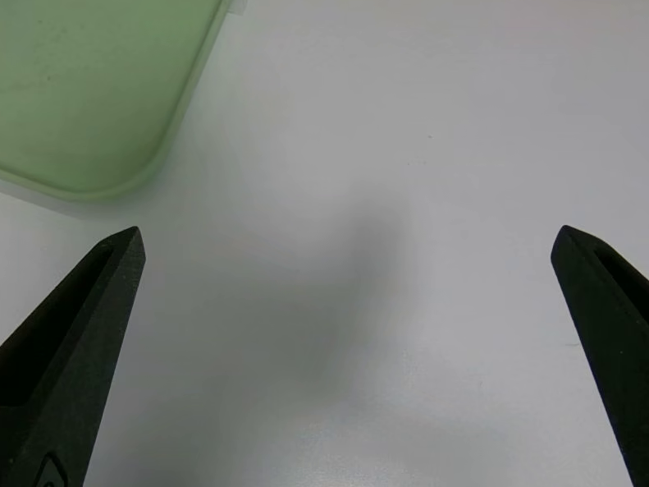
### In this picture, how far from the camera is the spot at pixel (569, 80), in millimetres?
268 mm

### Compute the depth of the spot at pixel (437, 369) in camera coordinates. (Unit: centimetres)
22.2 cm

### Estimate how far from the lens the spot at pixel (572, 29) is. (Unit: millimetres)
275 mm

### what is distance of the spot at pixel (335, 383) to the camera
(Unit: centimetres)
21.4 cm

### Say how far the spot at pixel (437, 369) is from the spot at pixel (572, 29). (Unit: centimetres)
18.4 cm

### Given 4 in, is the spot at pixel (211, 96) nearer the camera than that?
no

